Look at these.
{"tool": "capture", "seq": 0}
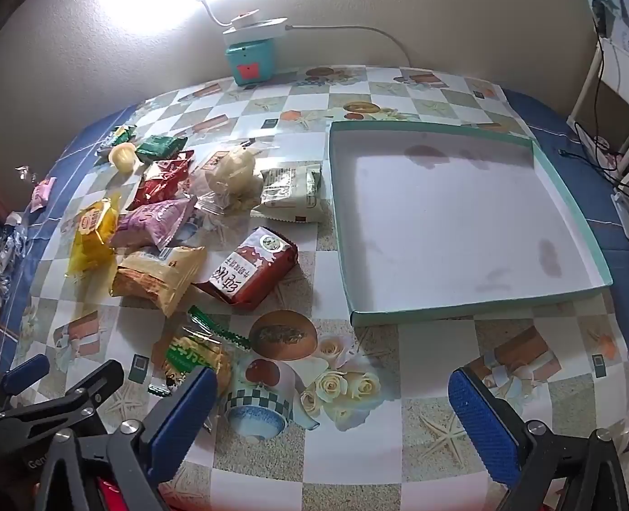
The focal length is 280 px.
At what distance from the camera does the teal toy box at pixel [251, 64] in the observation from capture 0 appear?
0.422 m

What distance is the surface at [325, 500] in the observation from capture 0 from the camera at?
0.131 m

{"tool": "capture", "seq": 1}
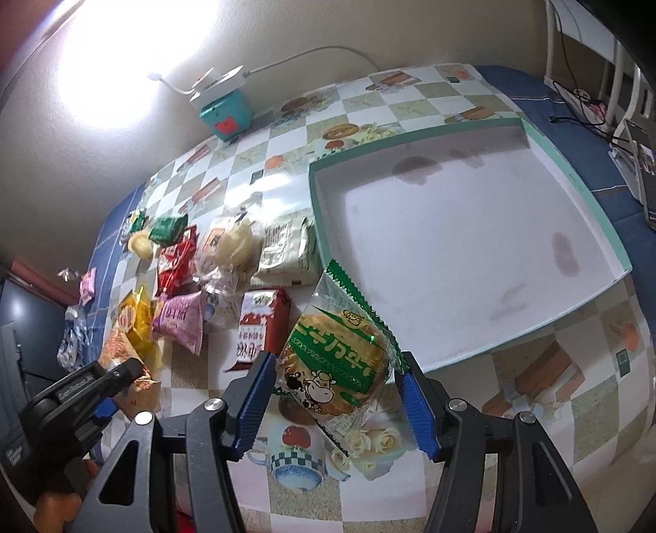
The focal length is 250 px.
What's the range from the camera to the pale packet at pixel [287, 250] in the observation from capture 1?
0.230 m

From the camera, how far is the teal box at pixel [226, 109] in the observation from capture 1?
0.343 m

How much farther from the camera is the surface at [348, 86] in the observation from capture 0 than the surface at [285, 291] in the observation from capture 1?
0.193 m

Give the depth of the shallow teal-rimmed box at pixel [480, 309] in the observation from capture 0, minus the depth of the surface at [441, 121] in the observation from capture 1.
-0.081 m

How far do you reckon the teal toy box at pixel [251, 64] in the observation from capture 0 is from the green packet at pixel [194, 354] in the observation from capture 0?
0.493 m

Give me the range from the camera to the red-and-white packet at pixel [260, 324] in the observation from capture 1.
0.204 m

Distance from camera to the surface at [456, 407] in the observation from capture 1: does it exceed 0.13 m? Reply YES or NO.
NO

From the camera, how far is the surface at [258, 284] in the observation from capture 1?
0.230 m

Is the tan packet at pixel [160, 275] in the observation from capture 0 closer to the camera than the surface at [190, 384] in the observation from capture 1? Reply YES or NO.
YES

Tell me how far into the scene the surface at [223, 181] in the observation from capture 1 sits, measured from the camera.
0.348 m

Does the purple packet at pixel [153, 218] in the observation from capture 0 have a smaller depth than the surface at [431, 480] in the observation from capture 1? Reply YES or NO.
NO

